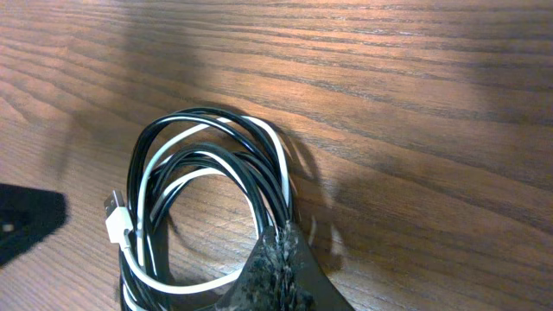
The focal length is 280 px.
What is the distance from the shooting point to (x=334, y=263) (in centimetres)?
12.6

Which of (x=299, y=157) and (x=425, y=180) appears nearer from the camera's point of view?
(x=425, y=180)

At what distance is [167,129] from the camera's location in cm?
17.5

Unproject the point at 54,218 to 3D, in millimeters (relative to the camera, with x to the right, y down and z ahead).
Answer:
(-98, 29, 124)

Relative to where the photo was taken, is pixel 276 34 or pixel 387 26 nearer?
pixel 387 26

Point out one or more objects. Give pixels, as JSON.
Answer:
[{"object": "cables", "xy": [199, 164]}]

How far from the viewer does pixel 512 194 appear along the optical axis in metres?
0.11

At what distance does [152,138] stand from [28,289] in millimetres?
145

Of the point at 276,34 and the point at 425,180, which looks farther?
the point at 276,34

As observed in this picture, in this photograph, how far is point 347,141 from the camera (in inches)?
5.36

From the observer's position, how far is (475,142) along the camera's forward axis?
11.8 centimetres

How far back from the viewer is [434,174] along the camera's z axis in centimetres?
12.0

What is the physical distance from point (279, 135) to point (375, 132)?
1.89 inches

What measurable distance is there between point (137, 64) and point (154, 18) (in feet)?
0.12

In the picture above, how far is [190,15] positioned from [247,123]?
3.92 inches

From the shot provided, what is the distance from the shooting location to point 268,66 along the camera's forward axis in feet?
0.53

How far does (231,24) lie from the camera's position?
178mm

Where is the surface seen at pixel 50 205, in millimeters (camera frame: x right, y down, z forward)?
(-98, 22, 122)
